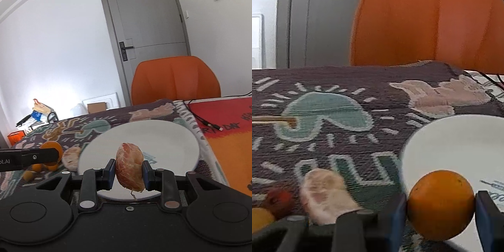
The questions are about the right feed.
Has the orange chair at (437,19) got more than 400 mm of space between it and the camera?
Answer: yes
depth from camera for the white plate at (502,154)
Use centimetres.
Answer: Somewhere near 32.3 cm.
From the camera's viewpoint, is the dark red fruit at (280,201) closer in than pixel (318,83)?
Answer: yes
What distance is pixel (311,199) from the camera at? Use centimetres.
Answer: I'd estimate 24.1 cm.
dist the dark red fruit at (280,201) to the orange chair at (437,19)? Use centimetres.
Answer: About 68.0 cm apart.
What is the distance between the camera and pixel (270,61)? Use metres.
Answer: About 1.623 m.
